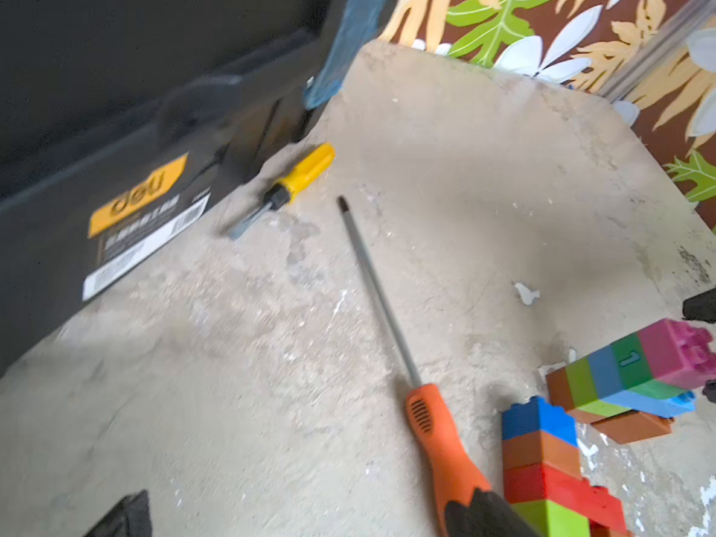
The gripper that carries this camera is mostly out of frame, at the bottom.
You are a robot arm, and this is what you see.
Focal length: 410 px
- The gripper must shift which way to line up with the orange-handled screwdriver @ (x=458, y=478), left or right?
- right
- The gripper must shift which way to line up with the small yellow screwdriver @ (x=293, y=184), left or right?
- left
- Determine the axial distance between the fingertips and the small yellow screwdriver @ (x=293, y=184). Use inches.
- approximately 8.8in
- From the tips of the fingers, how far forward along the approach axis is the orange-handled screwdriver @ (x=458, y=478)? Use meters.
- approximately 0.090m
